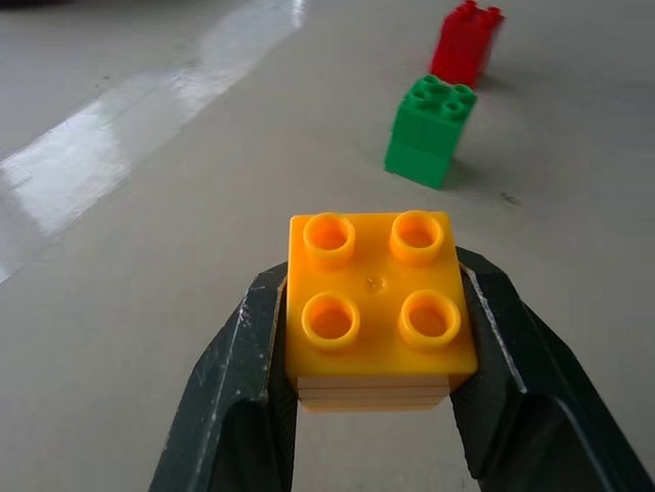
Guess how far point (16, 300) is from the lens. Roughly 0.146m from the viewpoint.
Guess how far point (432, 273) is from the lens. Roughly 0.078m from the viewpoint.
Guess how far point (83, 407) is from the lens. Roughly 0.124m from the viewpoint.
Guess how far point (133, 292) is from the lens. Roughly 0.151m from the viewpoint.
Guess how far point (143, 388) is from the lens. Roughly 0.129m from the viewpoint.
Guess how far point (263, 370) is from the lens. Roughly 0.061m from the viewpoint.
